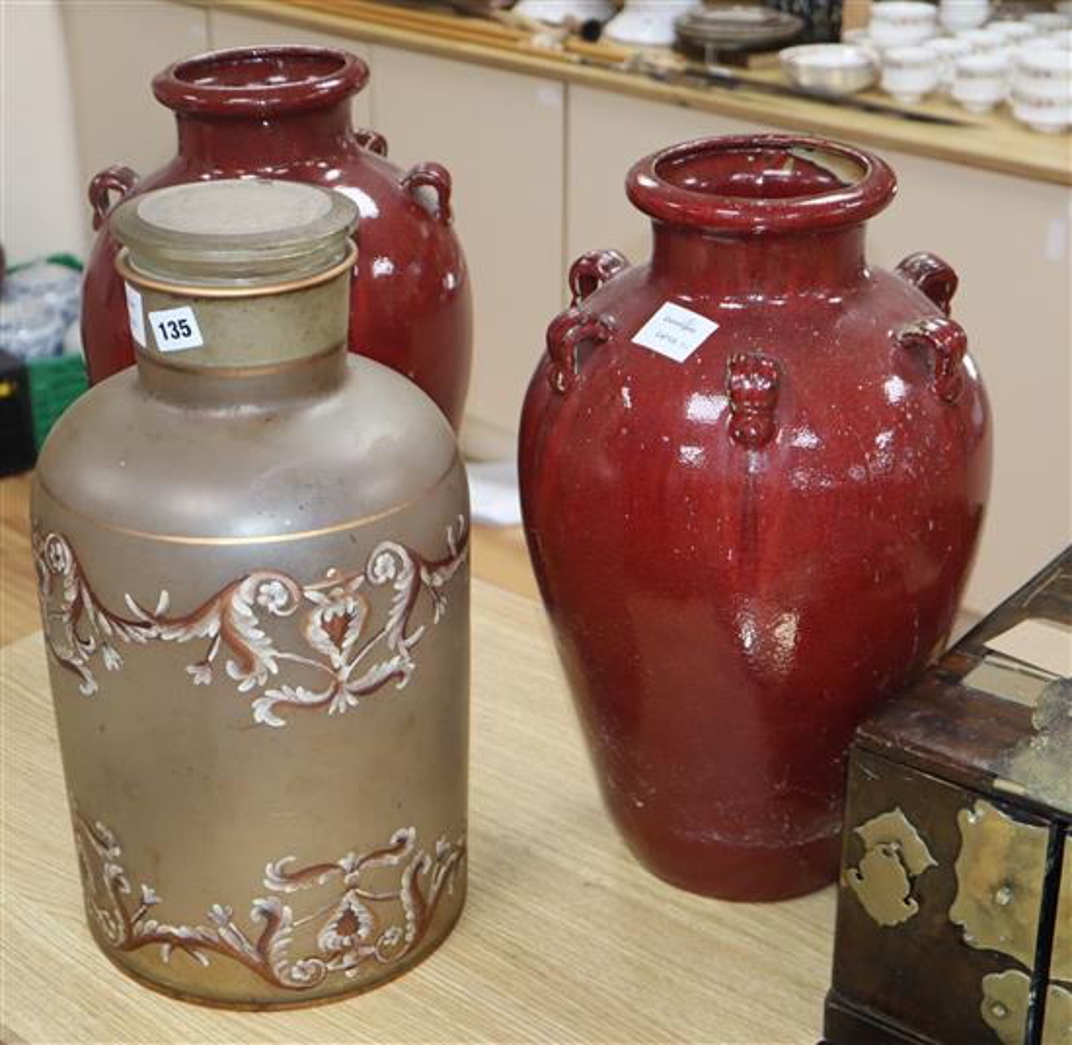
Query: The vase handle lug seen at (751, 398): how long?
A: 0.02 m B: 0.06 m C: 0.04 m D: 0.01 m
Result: B
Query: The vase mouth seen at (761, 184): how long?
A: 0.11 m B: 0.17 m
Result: B
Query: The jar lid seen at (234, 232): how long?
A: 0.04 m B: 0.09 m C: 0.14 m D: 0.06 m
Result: C
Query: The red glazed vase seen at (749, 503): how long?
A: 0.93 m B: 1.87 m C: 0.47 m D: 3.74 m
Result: C
